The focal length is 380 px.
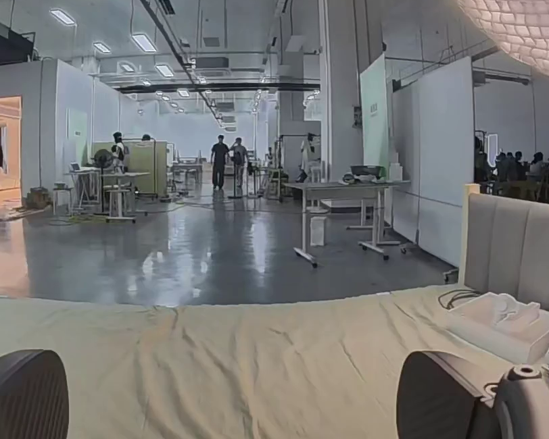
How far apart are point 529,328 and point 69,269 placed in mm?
3478

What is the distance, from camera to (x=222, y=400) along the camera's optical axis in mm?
726

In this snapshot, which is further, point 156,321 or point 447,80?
point 447,80

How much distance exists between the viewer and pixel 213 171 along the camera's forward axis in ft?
23.024

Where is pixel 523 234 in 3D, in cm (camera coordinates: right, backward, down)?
(76.9, -103.5, 6.1)

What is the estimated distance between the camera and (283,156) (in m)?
7.172

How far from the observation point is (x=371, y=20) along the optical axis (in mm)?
6079

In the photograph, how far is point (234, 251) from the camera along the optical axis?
13.278 ft

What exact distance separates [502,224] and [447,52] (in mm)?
7023

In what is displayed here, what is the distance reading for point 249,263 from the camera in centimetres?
358.9

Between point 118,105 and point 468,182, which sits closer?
point 468,182

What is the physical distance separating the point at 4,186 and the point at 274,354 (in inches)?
301.74

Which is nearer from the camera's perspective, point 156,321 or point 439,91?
point 156,321

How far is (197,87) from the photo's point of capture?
701.3cm

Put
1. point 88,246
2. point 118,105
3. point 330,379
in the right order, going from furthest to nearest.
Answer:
point 118,105 > point 88,246 > point 330,379

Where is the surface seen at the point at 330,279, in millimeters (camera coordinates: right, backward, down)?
(461, -3093, 494)

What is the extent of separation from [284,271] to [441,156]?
5.811 ft

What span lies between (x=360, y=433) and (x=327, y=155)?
6.011 m

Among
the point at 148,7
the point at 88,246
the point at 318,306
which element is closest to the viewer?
the point at 318,306

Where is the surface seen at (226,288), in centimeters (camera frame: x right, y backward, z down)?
(-36.0, -291.6, 53.7)

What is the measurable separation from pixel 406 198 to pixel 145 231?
3.336 m

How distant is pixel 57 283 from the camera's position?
278.3 cm

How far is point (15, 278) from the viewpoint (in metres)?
2.788
